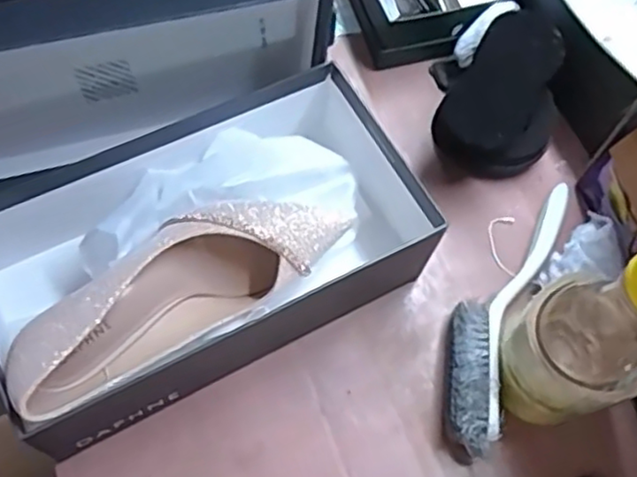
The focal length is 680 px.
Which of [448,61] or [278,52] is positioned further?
[448,61]

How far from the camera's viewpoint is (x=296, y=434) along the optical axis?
477 mm

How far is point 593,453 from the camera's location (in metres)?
0.48

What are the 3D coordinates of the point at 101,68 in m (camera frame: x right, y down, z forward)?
(-0.156, -0.122, 0.486)

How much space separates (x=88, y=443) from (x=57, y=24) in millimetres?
272

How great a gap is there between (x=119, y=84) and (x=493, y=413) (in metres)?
0.36

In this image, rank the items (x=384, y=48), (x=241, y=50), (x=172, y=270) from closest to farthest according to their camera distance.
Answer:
1. (x=172, y=270)
2. (x=241, y=50)
3. (x=384, y=48)

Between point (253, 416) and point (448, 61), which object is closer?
point (253, 416)

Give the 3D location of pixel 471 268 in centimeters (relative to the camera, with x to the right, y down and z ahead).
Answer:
(12.3, 2.4, 54.6)

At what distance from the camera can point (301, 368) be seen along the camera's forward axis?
0.50 m

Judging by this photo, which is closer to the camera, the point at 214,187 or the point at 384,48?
the point at 214,187

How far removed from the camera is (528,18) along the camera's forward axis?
54.9 centimetres

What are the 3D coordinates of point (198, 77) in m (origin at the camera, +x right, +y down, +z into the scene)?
(-0.096, -0.128, 0.540)

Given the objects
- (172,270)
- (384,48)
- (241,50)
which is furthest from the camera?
(384,48)

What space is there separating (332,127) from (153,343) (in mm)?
214

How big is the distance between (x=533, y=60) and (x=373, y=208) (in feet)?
0.57

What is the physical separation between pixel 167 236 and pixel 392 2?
1.023 ft

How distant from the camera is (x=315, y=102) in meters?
0.53

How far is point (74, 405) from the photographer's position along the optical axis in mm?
386

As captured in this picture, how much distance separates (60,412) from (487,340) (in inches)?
11.27

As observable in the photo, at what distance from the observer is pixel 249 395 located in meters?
0.48

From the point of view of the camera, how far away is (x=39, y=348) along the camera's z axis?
385 millimetres

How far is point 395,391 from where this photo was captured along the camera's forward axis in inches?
19.42
